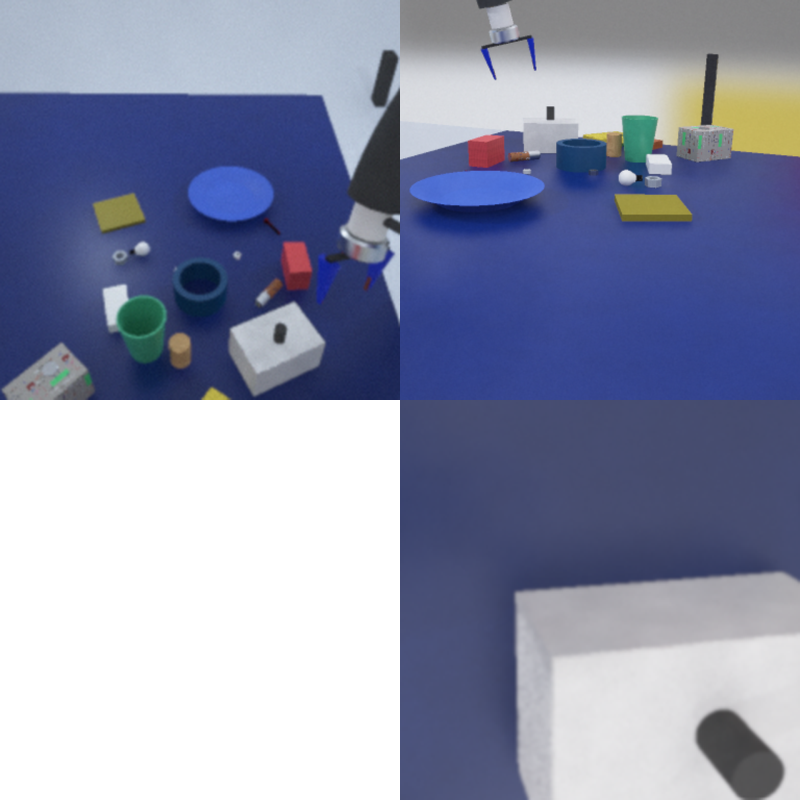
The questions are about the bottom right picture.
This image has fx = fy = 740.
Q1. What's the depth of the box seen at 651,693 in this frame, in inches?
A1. 10.0 in

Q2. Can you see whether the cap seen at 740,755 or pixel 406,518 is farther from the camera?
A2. pixel 406,518

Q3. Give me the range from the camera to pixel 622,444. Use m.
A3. 0.292 m

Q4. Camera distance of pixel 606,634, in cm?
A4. 25.8 cm

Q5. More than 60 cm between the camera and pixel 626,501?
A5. no

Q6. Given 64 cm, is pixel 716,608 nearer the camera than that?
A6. yes

